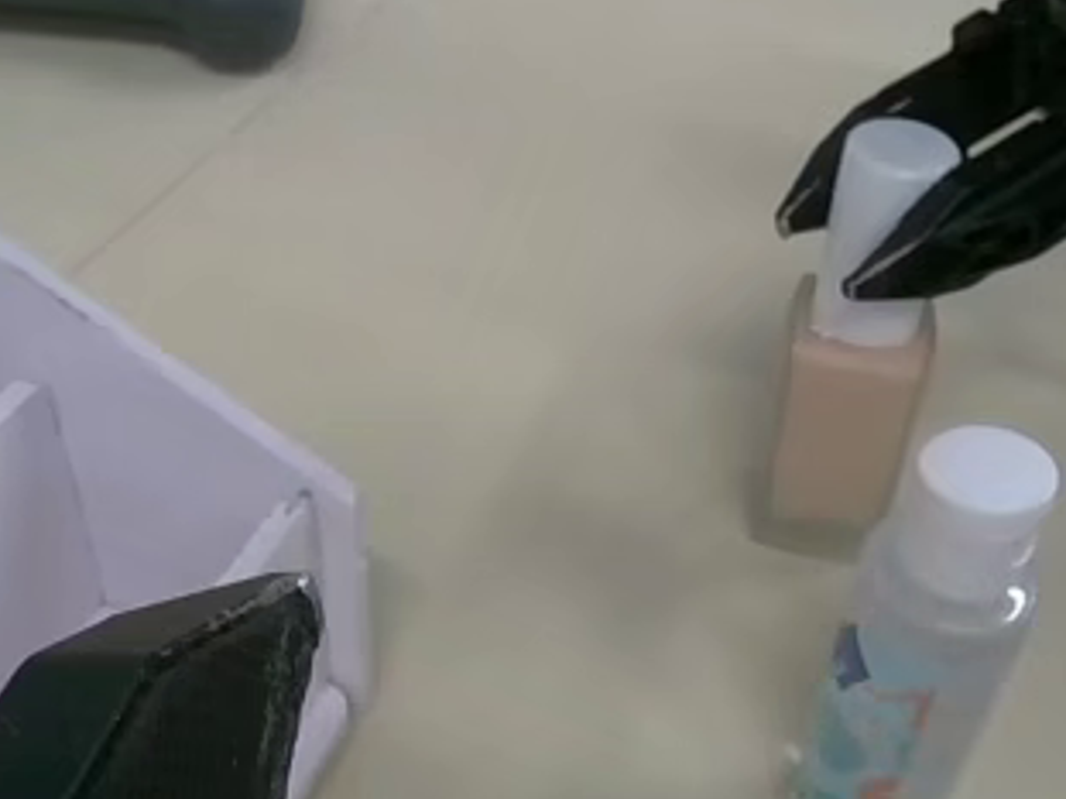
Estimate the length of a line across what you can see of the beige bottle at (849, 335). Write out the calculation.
Real span: about 3.4 cm
Opposite edges: (788, 324), (933, 350)
Span in pixels = sqrt((933 - 788)^2 + (350 - 324)^2) = 147 px
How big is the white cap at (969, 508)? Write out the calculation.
Real span: about 3.0 cm
Opposite edges: (926, 589), (1011, 432)
Span in pixels = sqrt((1011 - 926)^2 + (589 - 432)^2) = 179 px
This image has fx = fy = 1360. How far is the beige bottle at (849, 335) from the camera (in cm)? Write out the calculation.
Depth = focal length * real span / span in pixels = 1360 * 3.4 / 147 = 31.5 cm
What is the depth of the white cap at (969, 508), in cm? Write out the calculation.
Depth = focal length * real span / span in pixels = 1360 * 3.0 / 179 = 22.8 cm
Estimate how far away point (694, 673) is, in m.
0.32
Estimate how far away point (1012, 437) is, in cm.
23.1
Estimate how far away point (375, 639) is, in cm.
31.5
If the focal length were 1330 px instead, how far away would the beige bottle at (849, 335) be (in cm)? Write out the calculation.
Depth = focal length * real span / span in pixels = 1330 * 3.4 / 147 = 30.8 cm
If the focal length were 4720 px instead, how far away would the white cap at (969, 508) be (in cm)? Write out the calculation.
Depth = focal length * real span / span in pixels = 4720 * 3.0 / 179 = 79.1 cm
